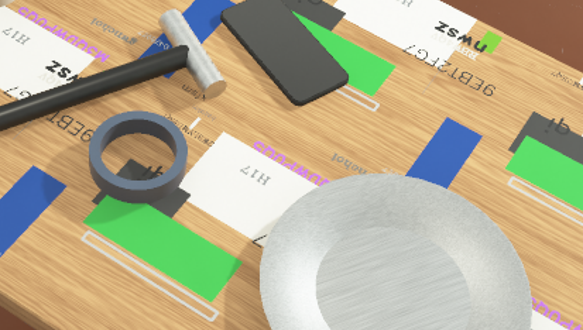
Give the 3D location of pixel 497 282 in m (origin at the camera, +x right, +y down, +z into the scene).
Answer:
(0.195, 0.111, 1.154)

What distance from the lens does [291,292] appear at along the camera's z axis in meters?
1.121

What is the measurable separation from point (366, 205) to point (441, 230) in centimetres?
7.7

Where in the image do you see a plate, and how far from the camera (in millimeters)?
(395,294), 1143 millimeters

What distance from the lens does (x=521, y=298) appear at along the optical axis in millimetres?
1141

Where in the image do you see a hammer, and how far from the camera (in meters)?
(74, 93), 1.213 meters

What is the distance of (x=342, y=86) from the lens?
4.226 ft

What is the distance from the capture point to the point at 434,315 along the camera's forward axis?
1.134m

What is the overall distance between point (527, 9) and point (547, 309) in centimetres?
124.4

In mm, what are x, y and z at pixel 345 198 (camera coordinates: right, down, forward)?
(53, 33, 1188)

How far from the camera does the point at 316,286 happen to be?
1.137m

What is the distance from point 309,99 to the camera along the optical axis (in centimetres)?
126.6

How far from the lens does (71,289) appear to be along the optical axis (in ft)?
3.633

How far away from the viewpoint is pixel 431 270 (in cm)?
116.3
